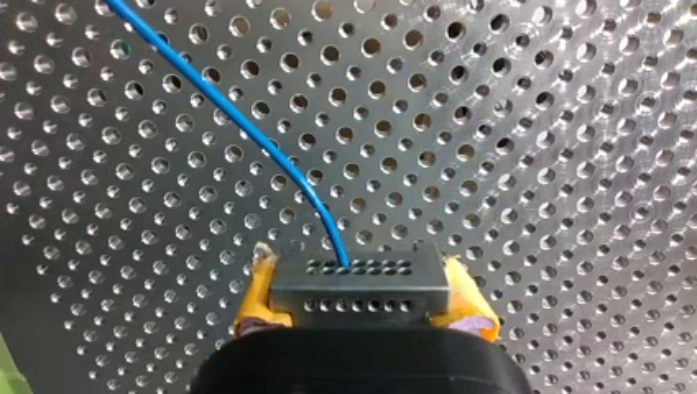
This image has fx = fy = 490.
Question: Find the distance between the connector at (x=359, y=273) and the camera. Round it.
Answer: That's 0.13 m.

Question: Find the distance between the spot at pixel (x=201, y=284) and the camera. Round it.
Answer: That's 0.29 m.

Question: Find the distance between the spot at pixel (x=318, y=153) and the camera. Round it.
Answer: That's 0.26 m.

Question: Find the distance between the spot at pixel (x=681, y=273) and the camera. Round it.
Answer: That's 0.28 m.

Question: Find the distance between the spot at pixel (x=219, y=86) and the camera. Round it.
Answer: That's 0.25 m.

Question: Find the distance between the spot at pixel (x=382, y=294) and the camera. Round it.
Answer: That's 0.12 m.

